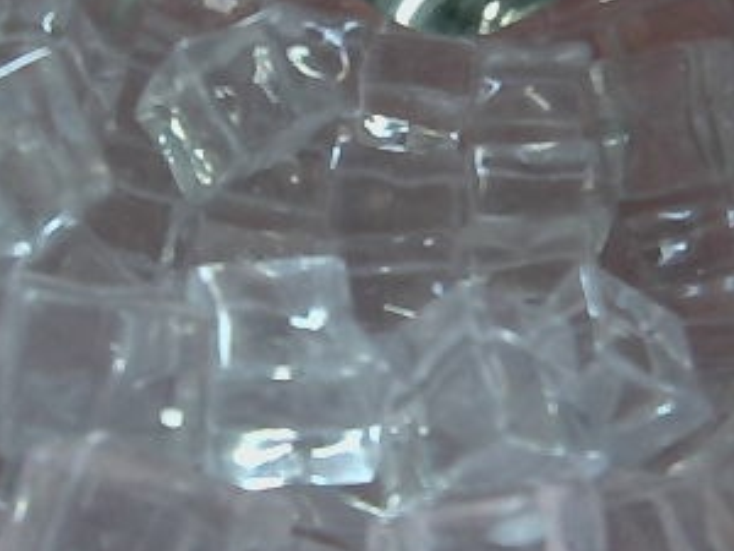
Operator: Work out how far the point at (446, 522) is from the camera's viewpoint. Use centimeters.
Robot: 15.9 centimeters.
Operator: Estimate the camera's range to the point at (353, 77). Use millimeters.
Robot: 216 millimeters.
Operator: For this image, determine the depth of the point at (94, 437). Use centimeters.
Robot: 15.8 centimeters.
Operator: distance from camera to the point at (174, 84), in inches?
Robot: 8.1 inches.
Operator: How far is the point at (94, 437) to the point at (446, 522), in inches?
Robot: 2.0 inches.
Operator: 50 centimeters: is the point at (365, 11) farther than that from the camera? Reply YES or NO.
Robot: NO.
